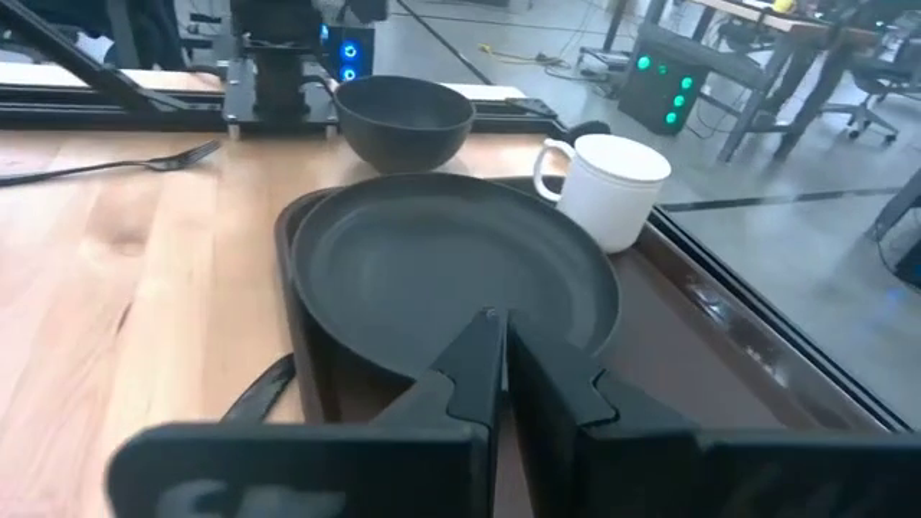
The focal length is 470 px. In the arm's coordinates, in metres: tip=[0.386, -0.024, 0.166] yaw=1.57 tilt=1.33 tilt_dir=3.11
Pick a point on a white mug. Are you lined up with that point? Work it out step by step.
White mug: pixel (619, 173)
Where the gripper would land if lowered vertically: below the picture
Offset right in the picture ≈ 0.137 m
Offset up in the picture ≈ 0.290 m
Picture right, in the arm's axes = (cos(yaw), sin(yaw)) = (cos(1.57), sin(1.57)) = (0.001, 1.000)
Picture up, in the arm's axes = (-sin(yaw), cos(yaw)) = (-1.000, 0.001)
Move = offset right * picture right + offset up * picture up = 0.137 * (0.001, 1.000) + 0.290 * (-1.000, 0.001) = (-0.290, 0.137) m
Goal = tip + move = (0.386, -0.024) + (-0.290, 0.137) = (0.096, 0.113) m
Length of the move = sqrt((-0.290)^2 + 0.137^2) = 0.321 m
Lined up (within 0.02 m)? 0.321 >= 0.02, so no
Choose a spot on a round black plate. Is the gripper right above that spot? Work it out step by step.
Round black plate: pixel (426, 246)
Where the gripper would land if lowered vertically: below the picture
Offset right in the picture ≈ -0.019 m
Offset up in the picture ≈ 0.272 m
Picture right, in the arm's axes = (cos(yaw), sin(yaw)) = (cos(1.57), sin(1.57)) = (0.001, 1.000)
Picture up, in the arm's axes = (-sin(yaw), cos(yaw)) = (-1.000, 0.001)
Move = offset right * picture right + offset up * picture up = -0.019 * (0.001, 1.000) + 0.272 * (-1.000, 0.001) = (-0.272, -0.019) m
Goal = tip + move = (0.386, -0.024) + (-0.272, -0.019) = (0.114, -0.043) m
Length of the move = sqrt((-0.272)^2 + (-0.019)^2) = 0.273 m
Lined up (within 0.02 m)? 0.273 >= 0.02, so no
